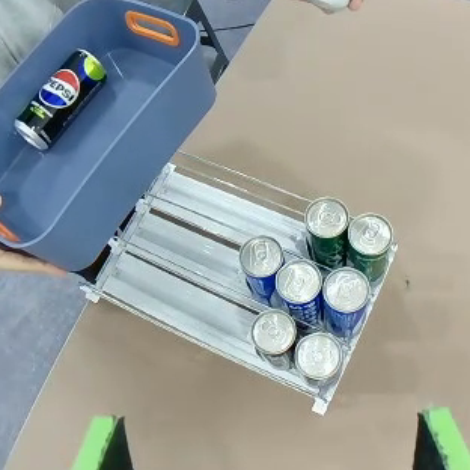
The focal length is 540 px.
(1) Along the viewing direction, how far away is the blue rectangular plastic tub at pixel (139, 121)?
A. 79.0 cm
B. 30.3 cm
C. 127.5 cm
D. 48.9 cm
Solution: D.
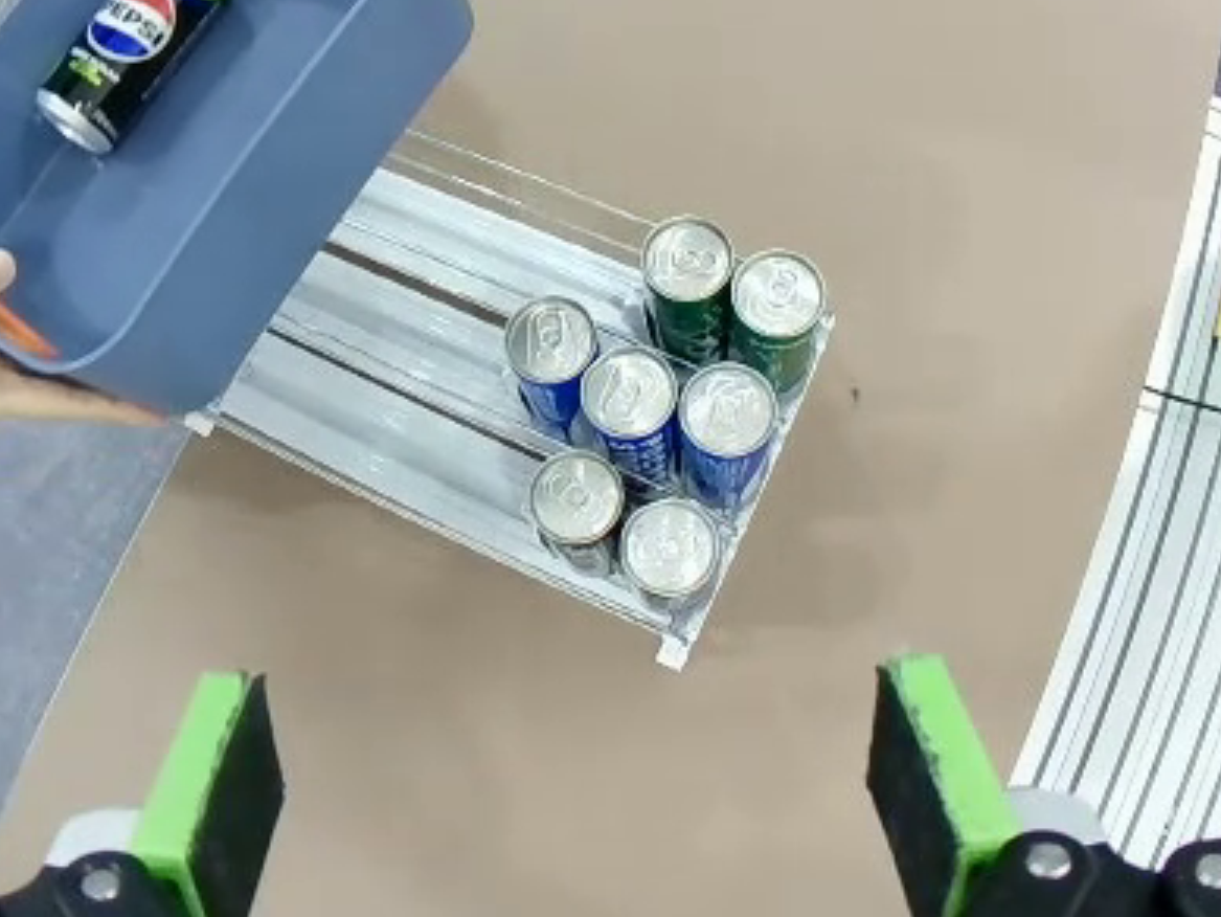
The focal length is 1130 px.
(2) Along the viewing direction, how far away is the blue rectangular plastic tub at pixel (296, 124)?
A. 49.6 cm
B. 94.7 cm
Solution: A.
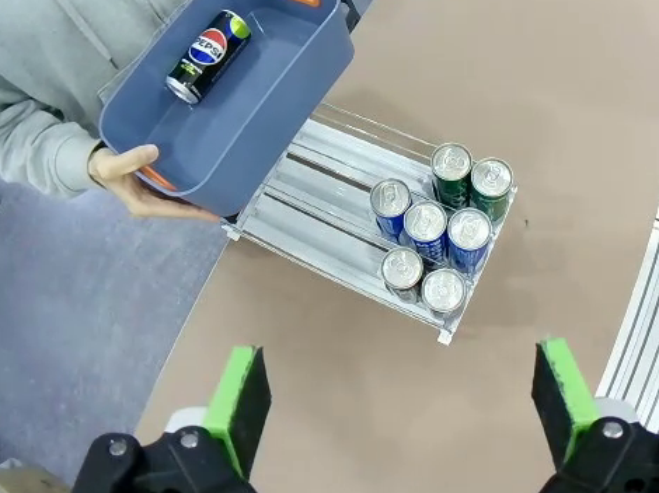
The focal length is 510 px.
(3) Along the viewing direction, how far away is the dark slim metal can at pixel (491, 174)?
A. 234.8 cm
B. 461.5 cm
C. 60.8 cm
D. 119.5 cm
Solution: C.
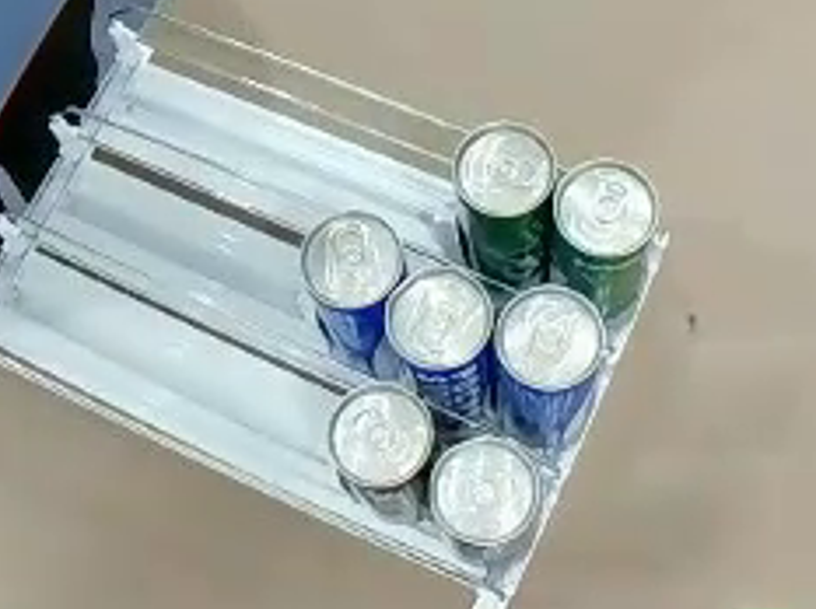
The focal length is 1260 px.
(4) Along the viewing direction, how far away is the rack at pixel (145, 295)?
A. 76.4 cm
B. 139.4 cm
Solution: A.
